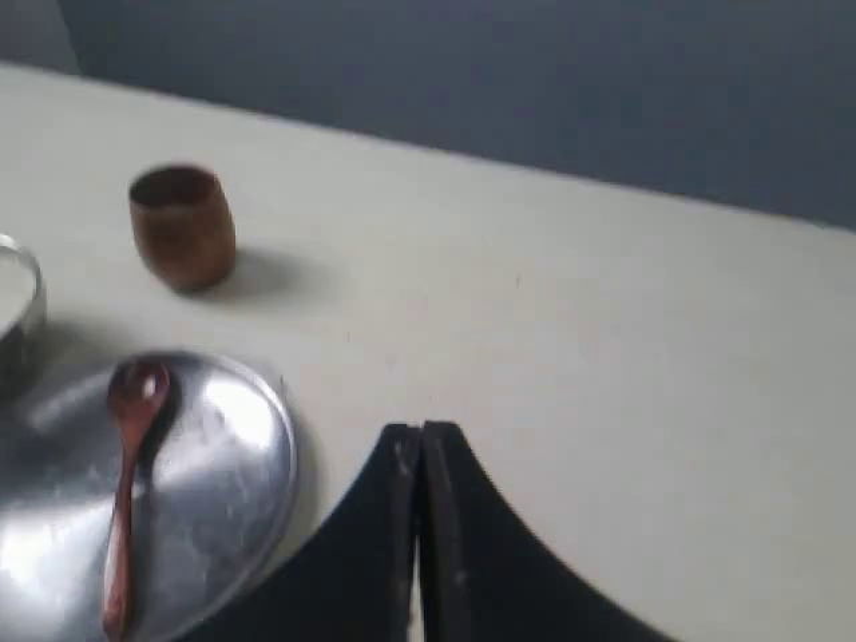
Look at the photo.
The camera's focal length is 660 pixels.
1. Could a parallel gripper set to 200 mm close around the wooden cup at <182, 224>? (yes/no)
Yes
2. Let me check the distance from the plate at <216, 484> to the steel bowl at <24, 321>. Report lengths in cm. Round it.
16 cm
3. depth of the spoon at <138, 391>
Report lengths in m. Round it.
0.44 m
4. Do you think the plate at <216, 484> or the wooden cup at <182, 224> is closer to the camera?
The plate
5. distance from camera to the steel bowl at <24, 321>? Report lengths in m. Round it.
0.42 m
